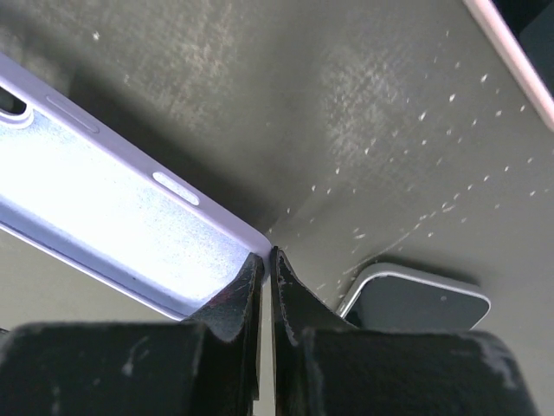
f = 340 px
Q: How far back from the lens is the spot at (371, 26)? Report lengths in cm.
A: 11.4 cm
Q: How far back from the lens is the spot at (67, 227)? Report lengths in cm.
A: 15.5 cm
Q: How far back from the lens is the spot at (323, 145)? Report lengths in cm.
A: 13.7 cm
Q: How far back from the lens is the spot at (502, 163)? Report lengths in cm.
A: 14.0 cm
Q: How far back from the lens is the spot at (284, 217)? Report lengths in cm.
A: 15.7 cm
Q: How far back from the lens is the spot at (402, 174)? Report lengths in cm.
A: 14.4 cm
